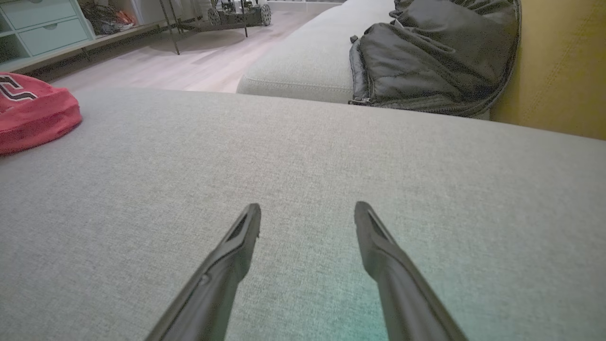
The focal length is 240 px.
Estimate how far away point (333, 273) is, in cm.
14.2
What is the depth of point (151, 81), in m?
1.438
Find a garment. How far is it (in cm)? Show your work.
Location: (432, 59)
Opposite edges: (350, 58), (514, 58)
Span in the image = 514 - 350 = 164 px
Physical span ≈ 28.6 cm
Distance from the camera = focal length · physical span / span in the image = 240 · 28.6 / 164 = 41.9 cm
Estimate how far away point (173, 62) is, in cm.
170.4
